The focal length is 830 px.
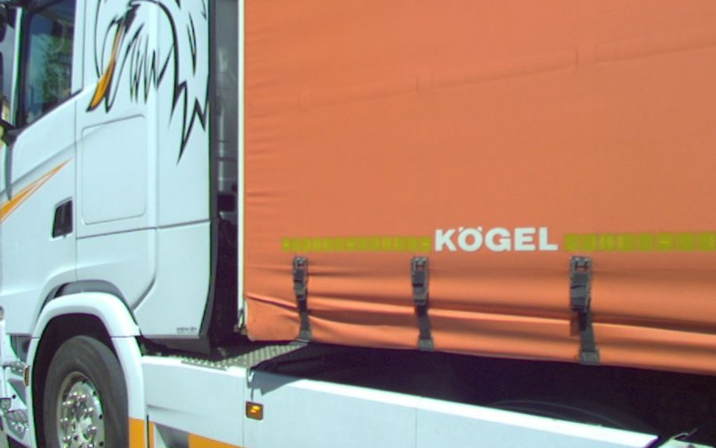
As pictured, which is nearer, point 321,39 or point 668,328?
point 668,328

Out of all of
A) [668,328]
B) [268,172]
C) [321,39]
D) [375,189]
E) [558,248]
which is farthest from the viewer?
[375,189]

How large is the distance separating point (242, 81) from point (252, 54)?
120 mm

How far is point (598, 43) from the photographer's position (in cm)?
244

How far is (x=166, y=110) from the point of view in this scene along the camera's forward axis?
3910 mm

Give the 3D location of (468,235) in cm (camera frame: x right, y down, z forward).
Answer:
(34, 4, 264)

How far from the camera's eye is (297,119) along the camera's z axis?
3195 millimetres

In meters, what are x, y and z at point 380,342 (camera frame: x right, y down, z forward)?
(0.12, 0.64, 4.62)

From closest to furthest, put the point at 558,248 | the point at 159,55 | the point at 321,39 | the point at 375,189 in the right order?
1. the point at 558,248
2. the point at 321,39
3. the point at 159,55
4. the point at 375,189

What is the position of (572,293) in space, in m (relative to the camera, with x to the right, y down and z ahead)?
(0.62, 0.20, 2.46)

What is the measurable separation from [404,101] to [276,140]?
52.9 inches

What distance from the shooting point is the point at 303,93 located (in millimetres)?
3140

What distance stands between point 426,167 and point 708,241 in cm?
292

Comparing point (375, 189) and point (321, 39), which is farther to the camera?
point (375, 189)

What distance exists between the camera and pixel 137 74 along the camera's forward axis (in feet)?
13.7

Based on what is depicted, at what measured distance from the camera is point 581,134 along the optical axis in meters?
2.47

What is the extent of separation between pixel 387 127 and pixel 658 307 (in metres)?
2.54

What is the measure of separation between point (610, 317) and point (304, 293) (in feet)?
3.72

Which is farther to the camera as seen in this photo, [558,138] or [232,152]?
[232,152]

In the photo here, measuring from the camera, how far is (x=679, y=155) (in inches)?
90.2

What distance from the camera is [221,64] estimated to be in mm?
3563

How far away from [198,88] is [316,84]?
0.94 meters

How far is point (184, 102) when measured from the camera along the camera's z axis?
12.6ft
